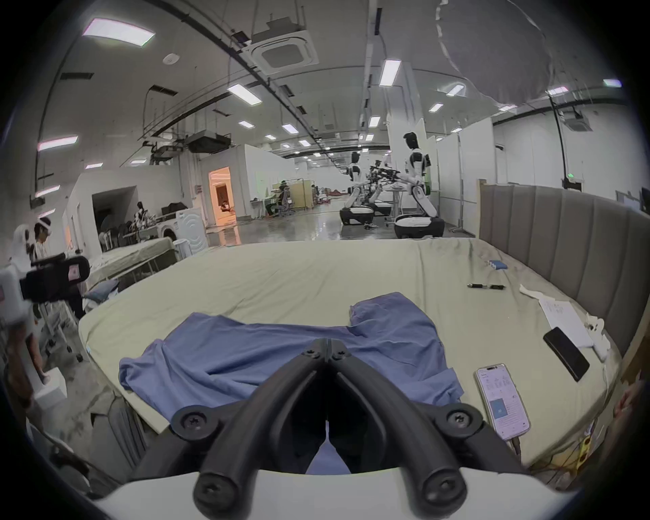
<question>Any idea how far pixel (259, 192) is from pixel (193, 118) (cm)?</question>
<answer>450.1 cm</answer>
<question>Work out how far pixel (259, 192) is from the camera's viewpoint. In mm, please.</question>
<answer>7434 mm</answer>
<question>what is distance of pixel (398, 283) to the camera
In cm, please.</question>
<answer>58.5 cm</answer>
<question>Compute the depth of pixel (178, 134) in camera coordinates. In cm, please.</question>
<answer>481.2 cm</answer>
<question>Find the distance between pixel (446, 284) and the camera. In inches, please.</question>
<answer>21.2 in</answer>
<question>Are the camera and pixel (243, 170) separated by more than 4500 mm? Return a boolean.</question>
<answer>true</answer>
